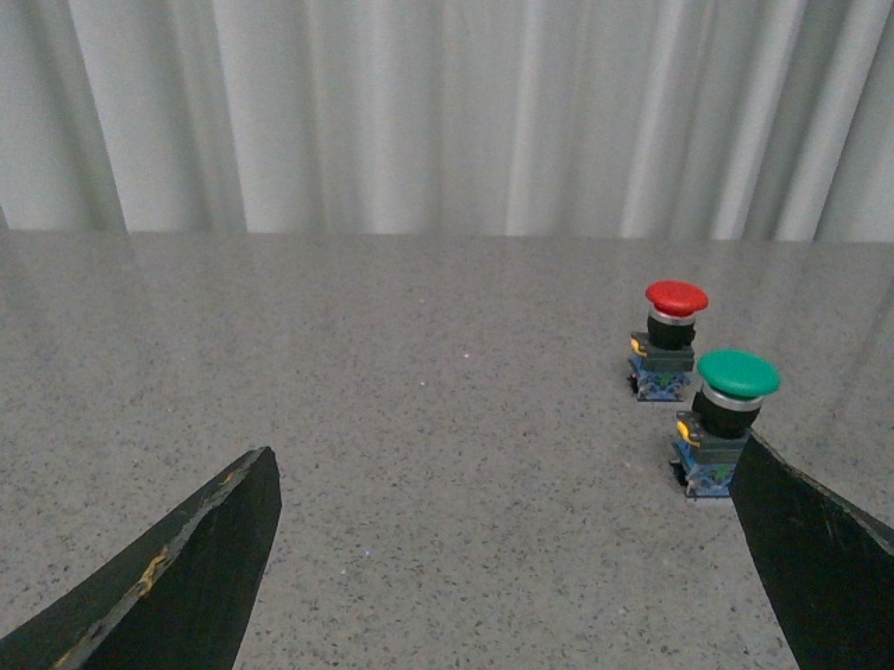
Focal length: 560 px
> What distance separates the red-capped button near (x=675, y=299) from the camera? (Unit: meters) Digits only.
0.349
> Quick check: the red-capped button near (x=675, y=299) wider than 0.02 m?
Yes
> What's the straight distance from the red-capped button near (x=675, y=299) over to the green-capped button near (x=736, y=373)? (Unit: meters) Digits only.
0.085
